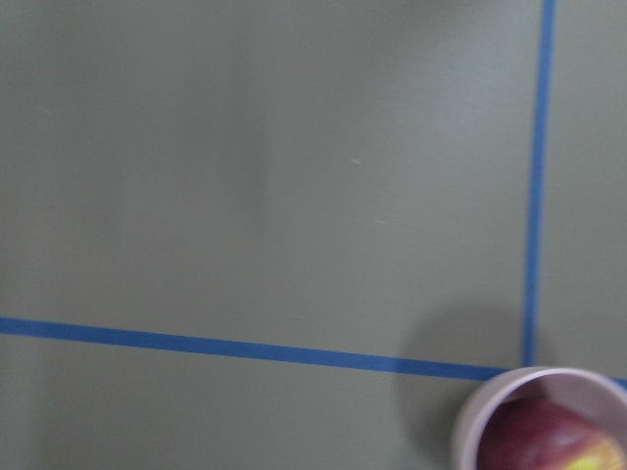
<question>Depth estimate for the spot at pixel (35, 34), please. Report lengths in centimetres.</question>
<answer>About 28 cm.</answer>
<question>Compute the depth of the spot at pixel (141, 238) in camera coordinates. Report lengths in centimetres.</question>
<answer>About 28 cm.</answer>
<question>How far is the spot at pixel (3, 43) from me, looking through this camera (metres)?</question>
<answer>About 0.27 m.</answer>
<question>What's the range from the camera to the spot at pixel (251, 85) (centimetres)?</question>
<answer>About 29 cm.</answer>
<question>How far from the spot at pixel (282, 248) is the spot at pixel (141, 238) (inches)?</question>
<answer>About 3 in.</answer>
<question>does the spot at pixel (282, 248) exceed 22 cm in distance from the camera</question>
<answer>Yes.</answer>
